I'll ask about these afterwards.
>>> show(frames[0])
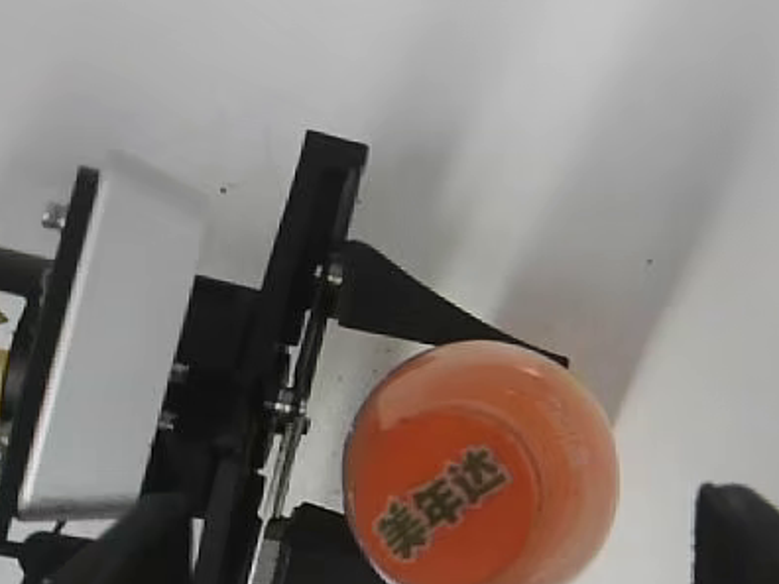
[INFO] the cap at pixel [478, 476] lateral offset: Right: 0.6 cm
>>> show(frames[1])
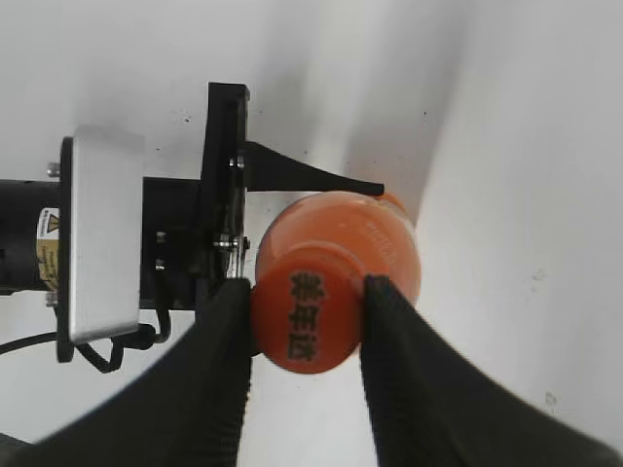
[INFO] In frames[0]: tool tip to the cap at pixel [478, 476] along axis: 3.2 cm
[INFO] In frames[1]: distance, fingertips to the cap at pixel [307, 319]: 0.6 cm
